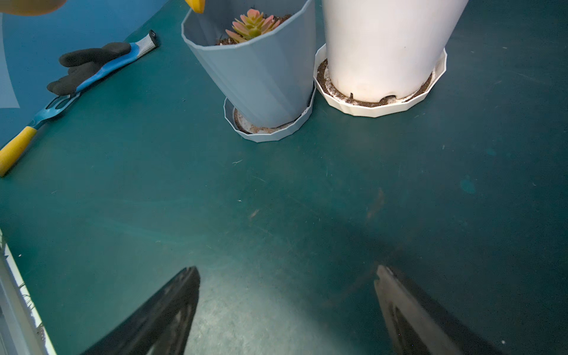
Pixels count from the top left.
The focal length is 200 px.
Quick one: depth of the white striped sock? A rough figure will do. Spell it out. White striped sock not visible
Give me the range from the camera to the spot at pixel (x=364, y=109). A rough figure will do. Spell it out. Twenty-five centimetres
